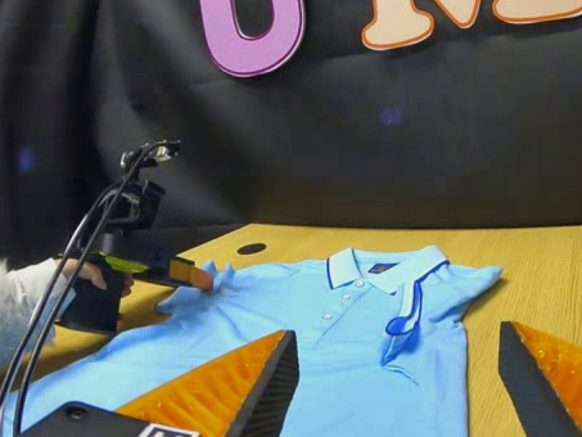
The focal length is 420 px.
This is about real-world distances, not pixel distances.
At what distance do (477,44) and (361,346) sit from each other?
0.49m

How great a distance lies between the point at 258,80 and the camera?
0.73 meters

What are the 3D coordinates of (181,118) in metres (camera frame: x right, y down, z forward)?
(-0.251, -0.238, 0.868)

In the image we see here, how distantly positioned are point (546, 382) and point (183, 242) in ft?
3.12

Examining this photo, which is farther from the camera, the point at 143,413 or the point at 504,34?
the point at 504,34

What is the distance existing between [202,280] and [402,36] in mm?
506

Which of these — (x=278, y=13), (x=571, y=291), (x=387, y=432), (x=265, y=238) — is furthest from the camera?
(x=265, y=238)

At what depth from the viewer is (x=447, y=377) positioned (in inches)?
11.57

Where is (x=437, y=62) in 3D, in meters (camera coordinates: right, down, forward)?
(0.214, -0.266, 0.546)

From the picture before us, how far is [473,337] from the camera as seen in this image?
345 mm

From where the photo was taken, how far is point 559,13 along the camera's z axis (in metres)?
0.41

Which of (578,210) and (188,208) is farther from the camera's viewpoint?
(188,208)

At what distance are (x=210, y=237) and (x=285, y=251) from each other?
0.30 meters

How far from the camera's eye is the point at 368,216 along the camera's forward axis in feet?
2.39

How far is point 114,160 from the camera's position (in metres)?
0.97

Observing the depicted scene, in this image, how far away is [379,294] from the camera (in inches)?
18.91

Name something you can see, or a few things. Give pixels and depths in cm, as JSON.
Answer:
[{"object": "shirt", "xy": [343, 415], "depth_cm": 29.2}]

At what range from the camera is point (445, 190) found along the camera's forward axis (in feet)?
2.05
